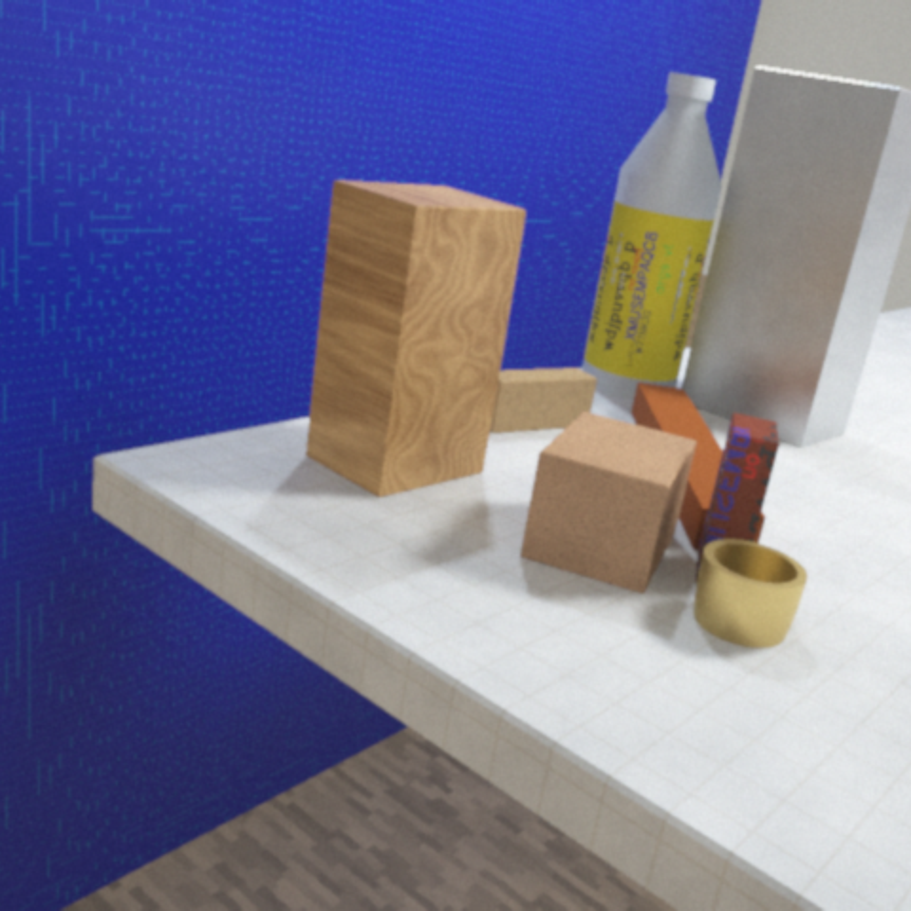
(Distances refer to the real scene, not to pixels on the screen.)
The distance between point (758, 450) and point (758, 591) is 6.4 cm.
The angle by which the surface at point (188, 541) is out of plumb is 0 degrees.
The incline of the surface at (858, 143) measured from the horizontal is 90 degrees.
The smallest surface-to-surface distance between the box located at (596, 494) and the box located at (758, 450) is 1.4 cm.
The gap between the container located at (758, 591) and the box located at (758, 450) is 0.7 cm.
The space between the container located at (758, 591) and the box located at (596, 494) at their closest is 2.0 cm.
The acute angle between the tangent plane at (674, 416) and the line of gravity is 90 degrees.
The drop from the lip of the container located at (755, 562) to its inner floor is 2.5 cm.
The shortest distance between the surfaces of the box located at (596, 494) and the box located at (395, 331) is 4.9 cm.
